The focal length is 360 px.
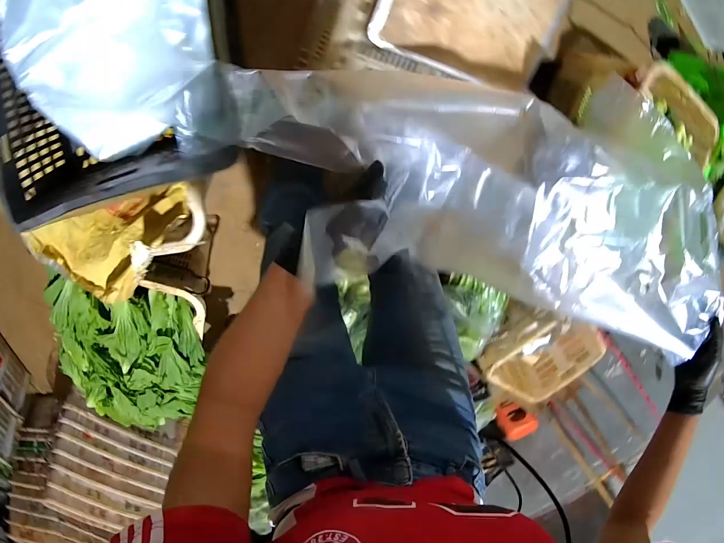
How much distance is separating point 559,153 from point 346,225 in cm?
21.9

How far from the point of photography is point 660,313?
1.011ft

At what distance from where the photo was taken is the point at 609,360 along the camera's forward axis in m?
1.82

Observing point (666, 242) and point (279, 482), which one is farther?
point (279, 482)

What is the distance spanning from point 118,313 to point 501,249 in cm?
83.7

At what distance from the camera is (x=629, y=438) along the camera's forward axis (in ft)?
5.30

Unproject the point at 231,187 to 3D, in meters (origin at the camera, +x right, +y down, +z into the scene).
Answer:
(-0.411, -0.259, 1.037)

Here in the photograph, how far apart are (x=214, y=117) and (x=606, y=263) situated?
0.45 metres

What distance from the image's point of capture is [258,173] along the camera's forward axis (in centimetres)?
107.6

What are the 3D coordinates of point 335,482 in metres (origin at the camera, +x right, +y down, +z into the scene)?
(-0.033, 0.241, 0.351)

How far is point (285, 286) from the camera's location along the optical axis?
0.35 metres

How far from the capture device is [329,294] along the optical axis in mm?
644

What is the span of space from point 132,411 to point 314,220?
3.206 feet

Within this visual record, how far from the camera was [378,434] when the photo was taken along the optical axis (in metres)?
0.39

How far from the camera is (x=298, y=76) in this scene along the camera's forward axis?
340mm

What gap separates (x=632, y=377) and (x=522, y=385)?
2.897ft

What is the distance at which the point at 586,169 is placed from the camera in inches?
10.63

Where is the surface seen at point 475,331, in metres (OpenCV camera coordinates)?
(0.402, 0.218, 1.205)

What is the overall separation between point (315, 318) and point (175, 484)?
378 mm
